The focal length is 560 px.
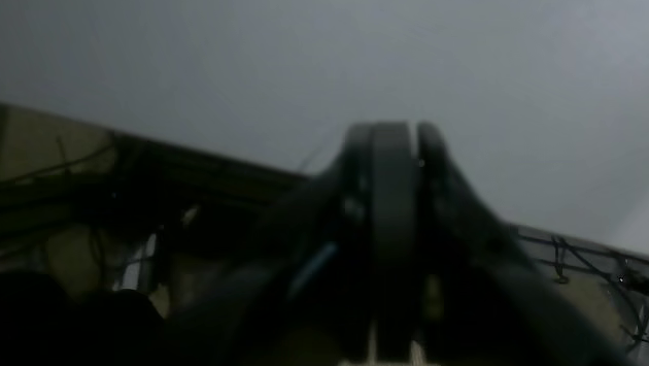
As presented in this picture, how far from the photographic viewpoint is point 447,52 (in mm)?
156

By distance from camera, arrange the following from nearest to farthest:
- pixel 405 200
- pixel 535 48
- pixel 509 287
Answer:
pixel 509 287 → pixel 405 200 → pixel 535 48

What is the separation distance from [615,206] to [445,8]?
0.242 ft

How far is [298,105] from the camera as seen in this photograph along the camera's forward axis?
0.542 ft

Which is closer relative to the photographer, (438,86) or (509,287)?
(509,287)

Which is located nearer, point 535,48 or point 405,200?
point 405,200

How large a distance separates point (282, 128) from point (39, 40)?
79mm

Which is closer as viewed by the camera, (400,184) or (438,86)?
(400,184)

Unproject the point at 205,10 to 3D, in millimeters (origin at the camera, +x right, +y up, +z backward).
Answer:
(-34, 50, -169)

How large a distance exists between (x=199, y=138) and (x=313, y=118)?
35 mm

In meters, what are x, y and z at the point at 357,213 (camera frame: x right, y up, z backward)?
(0.006, -0.005, -0.094)

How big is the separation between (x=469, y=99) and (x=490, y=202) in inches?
1.19

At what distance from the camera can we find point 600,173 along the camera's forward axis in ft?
0.49

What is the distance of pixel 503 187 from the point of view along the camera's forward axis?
15.6 centimetres

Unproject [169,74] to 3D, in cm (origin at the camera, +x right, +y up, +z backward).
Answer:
(-4.5, 3.2, -17.2)

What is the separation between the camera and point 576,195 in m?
0.15

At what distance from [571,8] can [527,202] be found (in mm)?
55

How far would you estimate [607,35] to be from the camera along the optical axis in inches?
5.80

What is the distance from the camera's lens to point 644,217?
148 millimetres

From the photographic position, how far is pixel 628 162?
0.15m

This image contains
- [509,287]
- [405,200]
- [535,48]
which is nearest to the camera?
[509,287]

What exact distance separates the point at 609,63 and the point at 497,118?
0.03 meters

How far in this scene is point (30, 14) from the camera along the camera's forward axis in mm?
179
